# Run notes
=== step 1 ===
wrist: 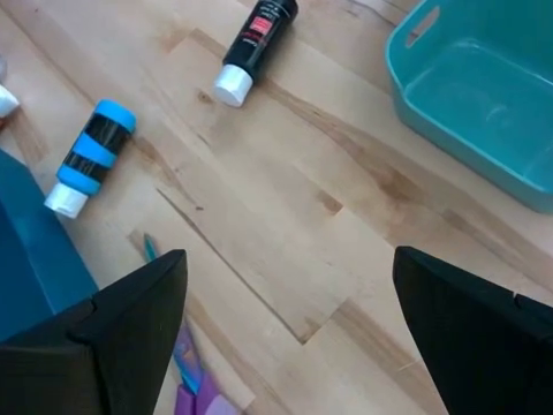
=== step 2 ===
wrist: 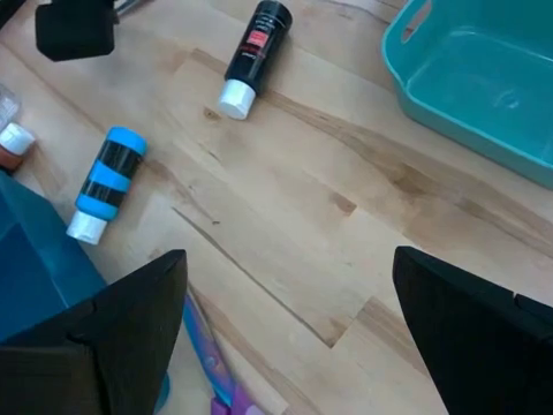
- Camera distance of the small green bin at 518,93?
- 257 mm
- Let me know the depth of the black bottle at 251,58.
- 299 mm
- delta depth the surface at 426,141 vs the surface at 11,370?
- 227 mm
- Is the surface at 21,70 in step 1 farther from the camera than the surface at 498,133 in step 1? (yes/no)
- yes
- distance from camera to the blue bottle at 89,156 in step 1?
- 293 mm
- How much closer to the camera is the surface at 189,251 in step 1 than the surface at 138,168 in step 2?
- 54 mm
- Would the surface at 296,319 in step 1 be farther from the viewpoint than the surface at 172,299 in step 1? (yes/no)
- yes
